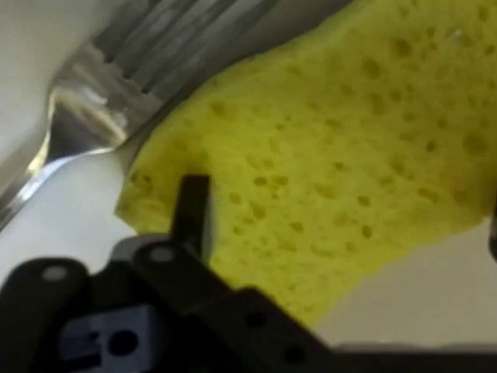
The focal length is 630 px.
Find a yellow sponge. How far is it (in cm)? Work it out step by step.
Pixel: (365, 112)
Edge pixels: (283, 44), (448, 236)
Apparent size = √((448 − 283)² + (236 − 44)²) = 253 px
True size ≈ 6.8 cm
Distance from the camera = focal length × true size ÷ apparent size = 630 × 6.8 ÷ 253 = 16.9 cm
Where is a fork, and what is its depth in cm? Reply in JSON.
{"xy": [77, 121], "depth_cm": 17.2}
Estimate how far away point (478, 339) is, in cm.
21.2
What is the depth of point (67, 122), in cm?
17.2
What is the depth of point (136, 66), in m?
0.167
